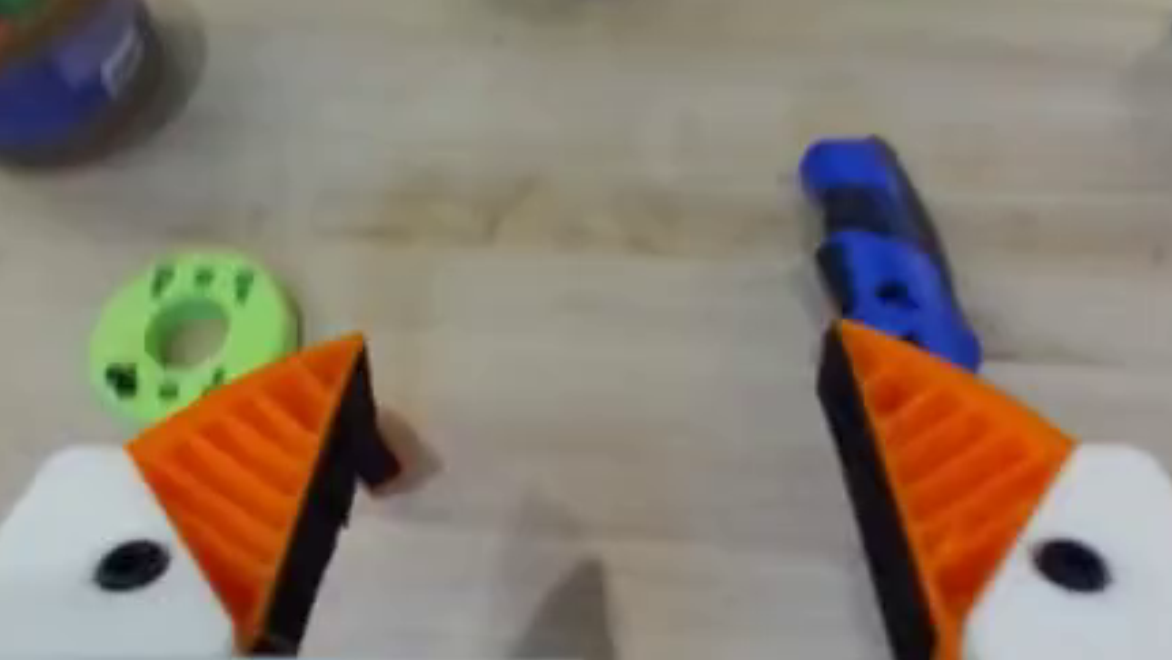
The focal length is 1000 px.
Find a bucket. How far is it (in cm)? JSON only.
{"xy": [42, 99], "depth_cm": 46.8}
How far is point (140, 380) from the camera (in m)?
0.434
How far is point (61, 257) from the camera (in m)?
0.492
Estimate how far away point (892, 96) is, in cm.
51.2
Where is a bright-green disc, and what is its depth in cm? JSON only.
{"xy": [205, 290], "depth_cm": 45.4}
